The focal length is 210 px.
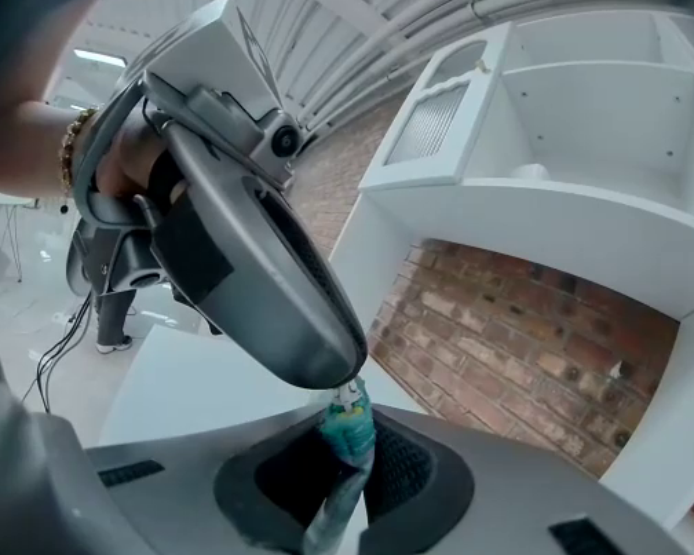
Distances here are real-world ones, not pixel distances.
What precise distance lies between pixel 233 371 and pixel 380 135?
5.155 feet

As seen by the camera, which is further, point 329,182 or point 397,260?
point 329,182

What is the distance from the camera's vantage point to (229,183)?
73 millimetres

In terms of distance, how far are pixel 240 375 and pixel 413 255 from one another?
654mm

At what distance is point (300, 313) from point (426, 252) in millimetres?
698

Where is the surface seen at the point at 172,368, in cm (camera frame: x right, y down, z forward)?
(-33.4, 16.3, 30.5)

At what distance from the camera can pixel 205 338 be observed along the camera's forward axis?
0.453 m

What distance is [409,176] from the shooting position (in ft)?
1.241

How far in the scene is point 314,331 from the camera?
68mm

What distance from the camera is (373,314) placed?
682 millimetres

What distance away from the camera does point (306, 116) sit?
2.348m

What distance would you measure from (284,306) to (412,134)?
55.1 cm

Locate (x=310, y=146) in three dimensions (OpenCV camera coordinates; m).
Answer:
(-0.603, -2.179, 3.205)

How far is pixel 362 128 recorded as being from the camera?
5.386 feet

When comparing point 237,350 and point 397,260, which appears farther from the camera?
point 397,260

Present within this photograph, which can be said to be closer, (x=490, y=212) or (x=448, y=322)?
(x=490, y=212)

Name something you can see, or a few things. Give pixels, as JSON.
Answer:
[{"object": "zipper pouch", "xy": [336, 507]}]

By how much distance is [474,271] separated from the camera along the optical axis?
1.753 ft
